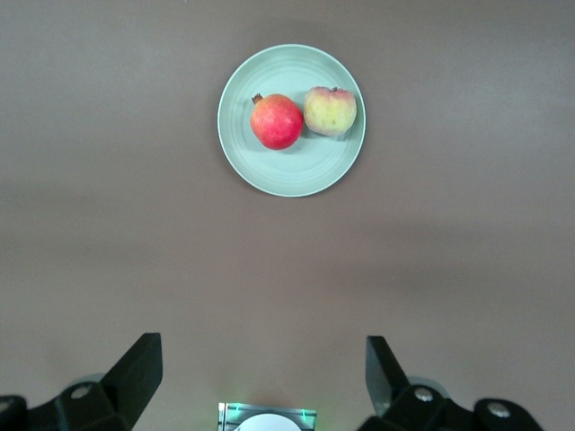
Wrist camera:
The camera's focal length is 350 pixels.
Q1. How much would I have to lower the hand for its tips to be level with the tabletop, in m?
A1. The drop is 0.425 m.

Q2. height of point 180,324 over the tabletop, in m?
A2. Its height is 0.000 m.

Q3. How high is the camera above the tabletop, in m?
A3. The camera is at 0.572 m.

